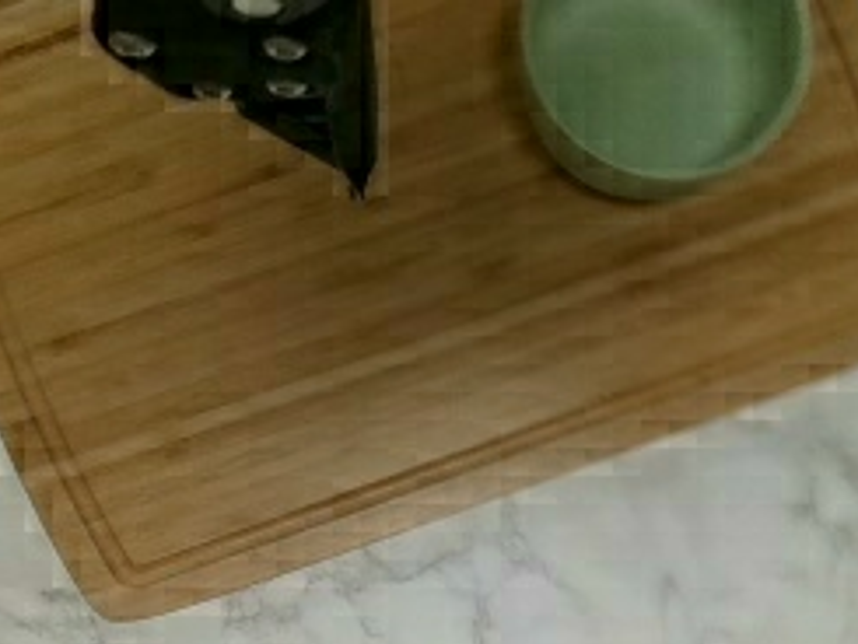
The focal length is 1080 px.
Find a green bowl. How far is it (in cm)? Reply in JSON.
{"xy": [667, 78], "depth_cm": 47.2}
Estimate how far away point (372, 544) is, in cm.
48.3
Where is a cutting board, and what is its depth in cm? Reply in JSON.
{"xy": [292, 365], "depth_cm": 47.5}
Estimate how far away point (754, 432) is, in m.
0.49
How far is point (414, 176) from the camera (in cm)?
48.1
